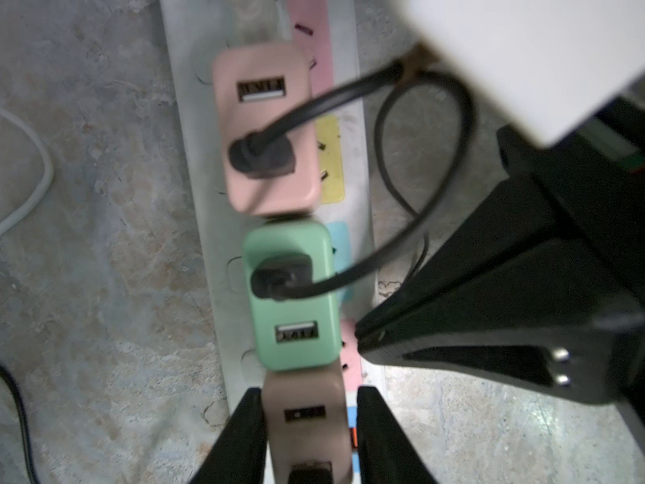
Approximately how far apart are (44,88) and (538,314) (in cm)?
22.3

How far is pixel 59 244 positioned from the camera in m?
0.143

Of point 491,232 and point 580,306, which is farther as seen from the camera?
point 491,232

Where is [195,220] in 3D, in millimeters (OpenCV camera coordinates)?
(-70, -11, 146)

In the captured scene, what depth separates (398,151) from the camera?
0.483 ft

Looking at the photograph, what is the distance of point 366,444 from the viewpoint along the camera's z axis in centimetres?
7.7

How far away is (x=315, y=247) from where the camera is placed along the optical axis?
3.02 inches

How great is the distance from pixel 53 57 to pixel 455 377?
0.272 metres

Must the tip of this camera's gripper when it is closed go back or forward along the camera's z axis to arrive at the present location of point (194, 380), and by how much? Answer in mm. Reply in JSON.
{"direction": "forward", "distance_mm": 62}

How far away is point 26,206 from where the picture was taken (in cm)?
13.6

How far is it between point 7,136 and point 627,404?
0.277 m

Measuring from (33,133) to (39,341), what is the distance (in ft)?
0.352

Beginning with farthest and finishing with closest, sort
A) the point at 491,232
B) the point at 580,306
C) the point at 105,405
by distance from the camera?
the point at 105,405, the point at 491,232, the point at 580,306

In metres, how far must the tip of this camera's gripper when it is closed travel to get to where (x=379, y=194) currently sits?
0.099

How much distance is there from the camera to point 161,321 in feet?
0.497

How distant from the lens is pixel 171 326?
0.152 m

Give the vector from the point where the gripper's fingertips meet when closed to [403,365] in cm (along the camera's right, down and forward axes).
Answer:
(3.8, -0.1, 2.3)

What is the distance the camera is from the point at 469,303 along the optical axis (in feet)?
0.272

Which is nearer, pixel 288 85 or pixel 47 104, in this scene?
pixel 288 85

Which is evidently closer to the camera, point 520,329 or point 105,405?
point 520,329

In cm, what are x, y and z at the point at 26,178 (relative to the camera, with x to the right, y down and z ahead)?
(-15.7, -3.2, 13.7)

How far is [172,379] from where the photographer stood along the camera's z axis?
0.156 m

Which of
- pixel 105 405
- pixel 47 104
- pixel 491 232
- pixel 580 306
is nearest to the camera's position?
pixel 580 306

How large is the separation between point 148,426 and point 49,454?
0.064m

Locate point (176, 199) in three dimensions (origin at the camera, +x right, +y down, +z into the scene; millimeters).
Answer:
(-79, -21, 144)

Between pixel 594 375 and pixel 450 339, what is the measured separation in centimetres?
3.8

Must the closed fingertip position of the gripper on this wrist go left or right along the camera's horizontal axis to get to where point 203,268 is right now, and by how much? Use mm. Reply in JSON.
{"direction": "left", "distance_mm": 63}
